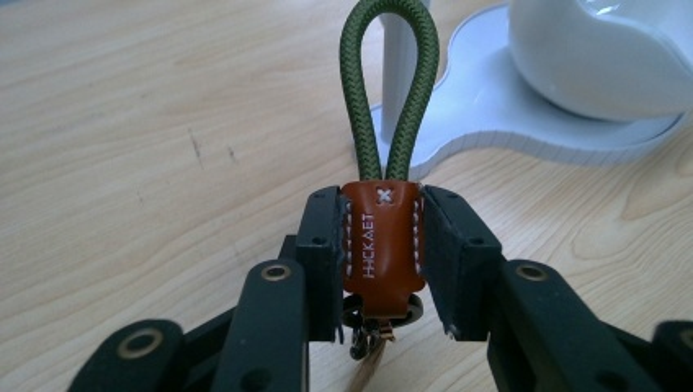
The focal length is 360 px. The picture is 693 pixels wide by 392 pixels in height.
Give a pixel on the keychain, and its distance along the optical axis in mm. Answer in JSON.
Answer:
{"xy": [381, 237], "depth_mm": 95}

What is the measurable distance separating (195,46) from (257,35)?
5.5 centimetres

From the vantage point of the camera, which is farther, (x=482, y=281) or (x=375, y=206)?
(x=375, y=206)

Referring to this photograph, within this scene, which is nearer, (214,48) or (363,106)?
(363,106)

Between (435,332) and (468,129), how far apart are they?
0.129 metres

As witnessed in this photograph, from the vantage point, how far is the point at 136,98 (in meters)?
0.273

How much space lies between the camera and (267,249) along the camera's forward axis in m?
0.203

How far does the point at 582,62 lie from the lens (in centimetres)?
18.5

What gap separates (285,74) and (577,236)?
0.234 m

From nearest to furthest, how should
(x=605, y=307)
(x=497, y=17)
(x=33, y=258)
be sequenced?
1. (x=605, y=307)
2. (x=33, y=258)
3. (x=497, y=17)

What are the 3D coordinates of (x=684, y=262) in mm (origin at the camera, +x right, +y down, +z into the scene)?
(187, 37, 194)

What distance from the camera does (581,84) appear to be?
0.196 m

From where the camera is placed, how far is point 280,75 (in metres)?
0.283

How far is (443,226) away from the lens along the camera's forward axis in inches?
3.30

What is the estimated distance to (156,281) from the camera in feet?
0.638

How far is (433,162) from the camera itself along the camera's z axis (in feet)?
0.738

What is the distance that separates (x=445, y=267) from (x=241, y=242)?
14.9cm

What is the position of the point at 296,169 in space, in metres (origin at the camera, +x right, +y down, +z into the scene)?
(-0.032, -0.017, 0.233)
